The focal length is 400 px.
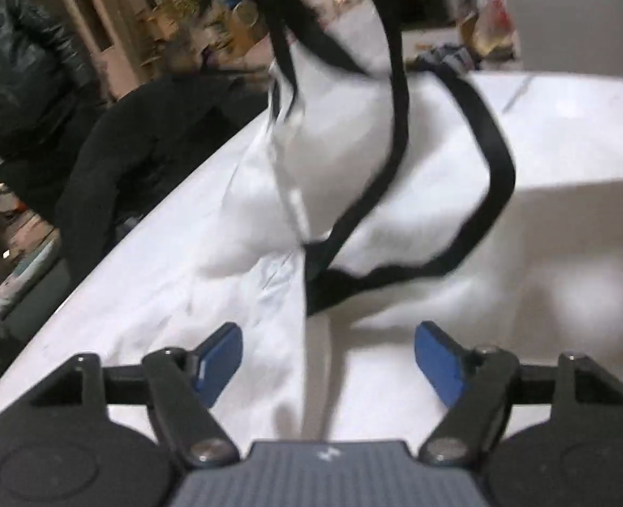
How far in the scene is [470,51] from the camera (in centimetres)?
168.3

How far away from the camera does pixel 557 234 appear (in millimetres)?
207

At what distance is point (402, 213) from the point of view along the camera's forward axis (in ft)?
0.905

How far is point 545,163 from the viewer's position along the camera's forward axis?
0.253 metres

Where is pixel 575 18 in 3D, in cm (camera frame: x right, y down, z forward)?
(103.6, -92.1, 111.0)

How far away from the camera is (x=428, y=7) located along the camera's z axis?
5.587 feet

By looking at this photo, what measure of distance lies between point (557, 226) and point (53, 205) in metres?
1.297

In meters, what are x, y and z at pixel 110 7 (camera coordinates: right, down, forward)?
(-2.439, -2.867, 3.615)

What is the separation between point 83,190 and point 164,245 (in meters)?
0.454

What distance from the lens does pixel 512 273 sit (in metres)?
0.203

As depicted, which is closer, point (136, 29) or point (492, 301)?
point (492, 301)

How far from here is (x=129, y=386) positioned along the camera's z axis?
0.088 metres

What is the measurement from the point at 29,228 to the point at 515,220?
2.660 meters

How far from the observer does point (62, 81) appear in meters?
0.971

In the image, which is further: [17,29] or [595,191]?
[17,29]

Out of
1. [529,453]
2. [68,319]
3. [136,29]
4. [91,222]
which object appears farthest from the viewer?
[136,29]

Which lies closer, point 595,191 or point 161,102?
point 595,191

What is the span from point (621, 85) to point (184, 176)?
862 millimetres

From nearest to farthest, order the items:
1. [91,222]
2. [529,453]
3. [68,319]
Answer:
[529,453] < [68,319] < [91,222]

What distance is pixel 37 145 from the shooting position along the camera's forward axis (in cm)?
96.8

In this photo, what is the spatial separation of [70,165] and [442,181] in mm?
1153

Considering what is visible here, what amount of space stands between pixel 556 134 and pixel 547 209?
0.320 feet

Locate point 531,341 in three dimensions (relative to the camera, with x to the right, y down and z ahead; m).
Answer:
(0.108, 0.045, 0.172)
